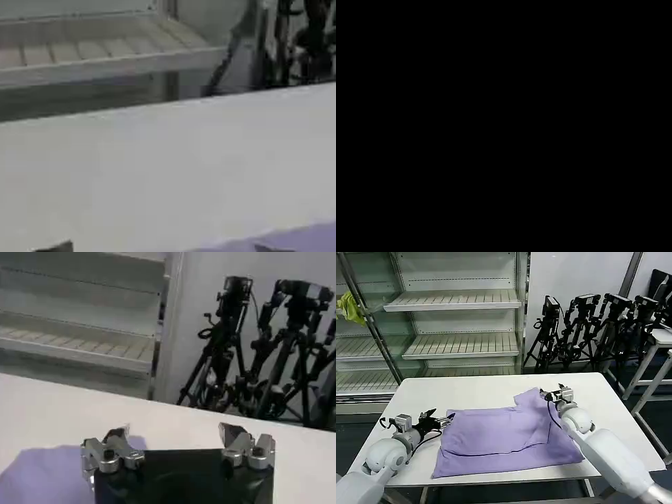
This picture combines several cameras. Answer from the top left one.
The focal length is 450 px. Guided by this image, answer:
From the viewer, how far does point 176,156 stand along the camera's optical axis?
0.44 metres

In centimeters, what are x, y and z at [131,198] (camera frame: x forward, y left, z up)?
(37.7, 3.1, -6.2)

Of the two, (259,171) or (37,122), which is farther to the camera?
(37,122)

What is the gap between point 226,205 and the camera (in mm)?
375

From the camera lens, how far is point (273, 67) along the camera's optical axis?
3.898ft

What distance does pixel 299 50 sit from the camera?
1137 millimetres

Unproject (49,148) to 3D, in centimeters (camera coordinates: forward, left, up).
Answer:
(44.9, 12.2, -2.3)

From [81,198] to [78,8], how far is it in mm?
925

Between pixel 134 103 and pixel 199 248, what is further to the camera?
pixel 134 103

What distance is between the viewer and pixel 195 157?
442 millimetres

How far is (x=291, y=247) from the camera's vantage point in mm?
329

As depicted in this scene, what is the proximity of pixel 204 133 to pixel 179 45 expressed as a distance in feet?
1.83

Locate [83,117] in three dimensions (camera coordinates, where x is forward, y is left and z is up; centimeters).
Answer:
(51.7, 9.9, 1.0)

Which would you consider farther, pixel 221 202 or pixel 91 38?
pixel 91 38

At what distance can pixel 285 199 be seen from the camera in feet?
1.26

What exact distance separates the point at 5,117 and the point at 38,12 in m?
0.29

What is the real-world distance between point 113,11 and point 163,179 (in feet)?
3.01

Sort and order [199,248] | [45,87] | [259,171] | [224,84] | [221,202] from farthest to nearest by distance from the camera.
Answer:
[224,84]
[45,87]
[259,171]
[221,202]
[199,248]

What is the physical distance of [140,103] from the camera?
133.0 centimetres

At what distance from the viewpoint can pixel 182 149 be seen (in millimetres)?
458

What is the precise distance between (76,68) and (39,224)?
1.894 feet

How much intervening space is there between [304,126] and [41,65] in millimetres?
540

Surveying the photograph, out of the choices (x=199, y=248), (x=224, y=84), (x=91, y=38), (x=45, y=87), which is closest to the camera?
(x=199, y=248)
